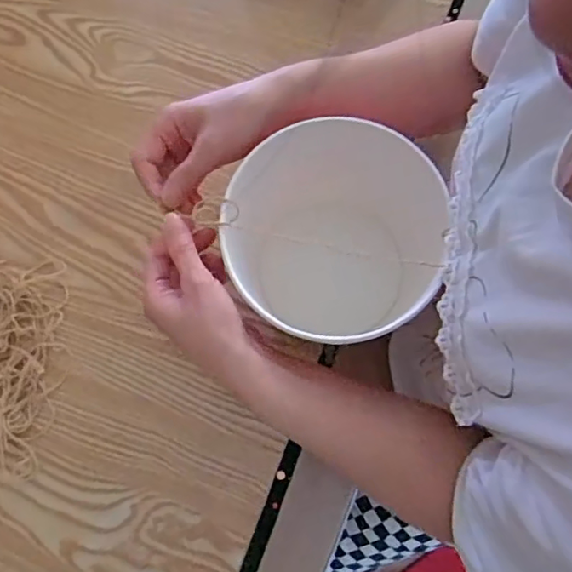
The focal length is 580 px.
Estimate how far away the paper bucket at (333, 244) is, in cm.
46.6
